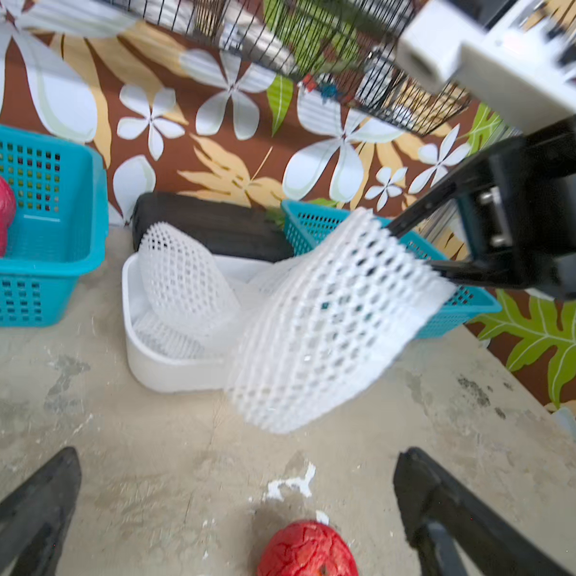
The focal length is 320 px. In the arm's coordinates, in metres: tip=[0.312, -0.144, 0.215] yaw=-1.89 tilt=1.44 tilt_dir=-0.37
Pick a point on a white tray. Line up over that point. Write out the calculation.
White tray: pixel (167, 375)
Going straight down, the gripper lands: below the picture
Gap right in the picture ≈ -0.014 m
Gap up in the picture ≈ 0.152 m
Picture right, in the arm's axes = (cos(yaw), sin(yaw)) = (cos(-1.89), sin(-1.89)) = (-0.314, -0.949)
Picture up, in the arm's axes = (-sin(yaw), cos(yaw)) = (0.949, -0.314)
Move = gap right × picture right + gap up × picture up = -0.014 × (-0.314, -0.949) + 0.152 × (0.949, -0.314) = (0.149, -0.034) m
Target = tip + move = (0.312, -0.144) + (0.149, -0.034) = (0.461, -0.178) m
Length of the move = √(0.149² + (-0.034)²) = 0.153 m
Lined up before moving (within 0.02 m)? 0.153 ≥ 0.02, so no
